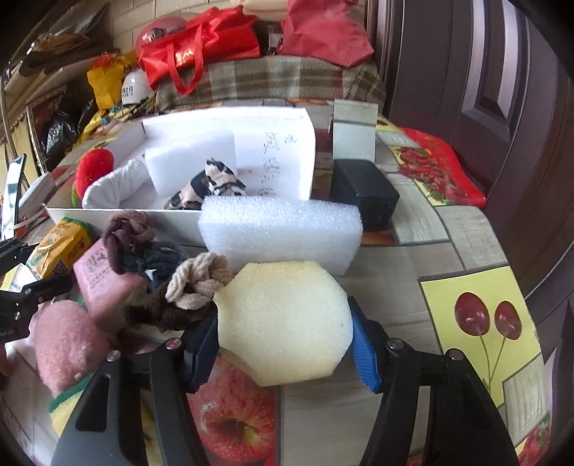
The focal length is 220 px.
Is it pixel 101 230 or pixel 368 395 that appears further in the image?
pixel 101 230

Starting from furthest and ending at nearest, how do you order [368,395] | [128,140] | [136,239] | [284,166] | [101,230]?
1. [128,140]
2. [284,166]
3. [101,230]
4. [136,239]
5. [368,395]

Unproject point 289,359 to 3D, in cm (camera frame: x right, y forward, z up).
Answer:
(0.2, 8.9, -5.2)

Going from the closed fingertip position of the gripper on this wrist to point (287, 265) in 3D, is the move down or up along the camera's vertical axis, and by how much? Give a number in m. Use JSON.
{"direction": "up", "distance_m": 0.024}

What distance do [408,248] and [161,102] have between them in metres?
0.81

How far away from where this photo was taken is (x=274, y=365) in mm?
87

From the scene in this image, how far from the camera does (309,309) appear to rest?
10.2 centimetres

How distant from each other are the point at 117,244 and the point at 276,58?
0.66 m

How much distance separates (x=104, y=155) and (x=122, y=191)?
0.06m

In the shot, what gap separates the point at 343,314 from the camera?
100mm

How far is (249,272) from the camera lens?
115 mm

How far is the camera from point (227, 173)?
158 millimetres

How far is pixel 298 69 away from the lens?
1.563 ft

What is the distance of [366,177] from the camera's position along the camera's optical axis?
0.17 metres

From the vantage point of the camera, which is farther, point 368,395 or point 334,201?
point 334,201

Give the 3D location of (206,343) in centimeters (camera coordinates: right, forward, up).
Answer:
(-3.1, 7.7, -4.0)

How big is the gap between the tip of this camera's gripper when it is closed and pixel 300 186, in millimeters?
114

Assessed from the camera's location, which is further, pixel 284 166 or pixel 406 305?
pixel 284 166

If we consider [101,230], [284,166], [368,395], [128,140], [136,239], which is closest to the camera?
[368,395]

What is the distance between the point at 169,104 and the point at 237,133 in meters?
0.51

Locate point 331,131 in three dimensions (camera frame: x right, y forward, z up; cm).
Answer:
(6.1, 25.6, 14.5)

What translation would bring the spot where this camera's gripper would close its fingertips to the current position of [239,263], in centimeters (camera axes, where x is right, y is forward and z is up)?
(-2.8, 0.2, 2.4)

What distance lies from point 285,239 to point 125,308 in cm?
10.6

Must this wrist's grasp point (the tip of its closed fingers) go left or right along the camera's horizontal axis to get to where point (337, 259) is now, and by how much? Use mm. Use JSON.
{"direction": "right", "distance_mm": 30}

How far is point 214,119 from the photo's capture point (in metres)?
0.30

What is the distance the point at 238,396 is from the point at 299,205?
108 mm

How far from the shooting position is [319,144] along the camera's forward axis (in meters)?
0.29
